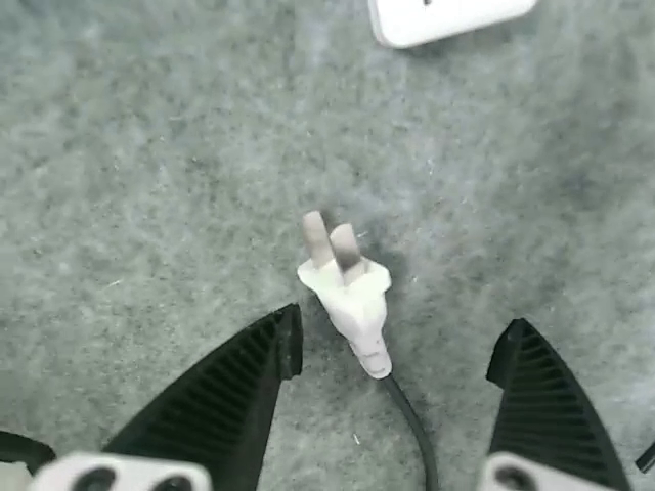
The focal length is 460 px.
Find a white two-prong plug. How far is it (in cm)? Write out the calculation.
Position in the image: (349, 281)
Endpoints: (326, 309), (385, 268)
Size in pixels = √((385 − 326)² + (309 − 268)²) = 72 px
Physical size ≈ 1.9 cm
Distance = focal length × physical size / size in pixels = 460 × 1.9 / 72 = 12.1 cm
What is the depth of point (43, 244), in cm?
12.0
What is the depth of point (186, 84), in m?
0.105
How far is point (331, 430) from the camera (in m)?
0.150
